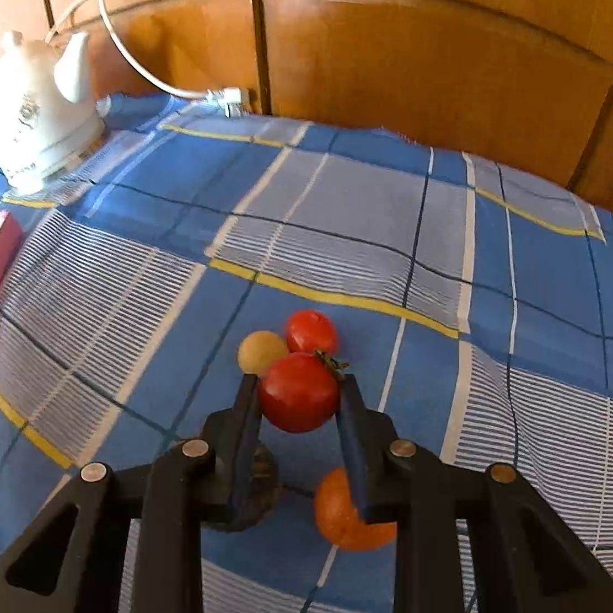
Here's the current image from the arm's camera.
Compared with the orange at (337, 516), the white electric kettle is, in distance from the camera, farther.
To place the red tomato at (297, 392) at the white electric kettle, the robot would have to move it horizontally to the left in the image.
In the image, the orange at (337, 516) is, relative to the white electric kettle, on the right.
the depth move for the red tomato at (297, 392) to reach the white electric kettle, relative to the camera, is farther
